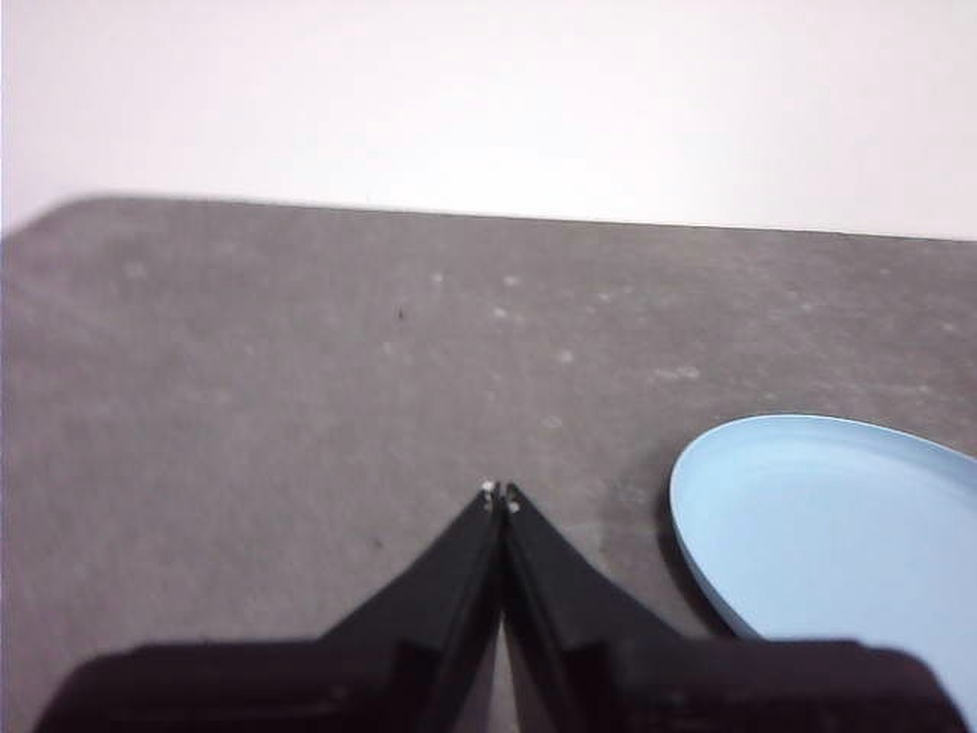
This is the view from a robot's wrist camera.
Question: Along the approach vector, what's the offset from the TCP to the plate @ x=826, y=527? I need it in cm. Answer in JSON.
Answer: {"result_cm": 18}

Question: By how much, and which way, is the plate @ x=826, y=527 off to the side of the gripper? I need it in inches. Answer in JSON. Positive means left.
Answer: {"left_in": -6}

